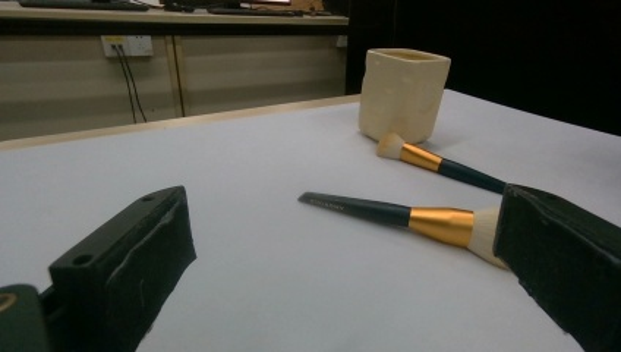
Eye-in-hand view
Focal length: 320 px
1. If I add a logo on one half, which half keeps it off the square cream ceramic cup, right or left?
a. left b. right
a.
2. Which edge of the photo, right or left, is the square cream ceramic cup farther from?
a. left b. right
a.
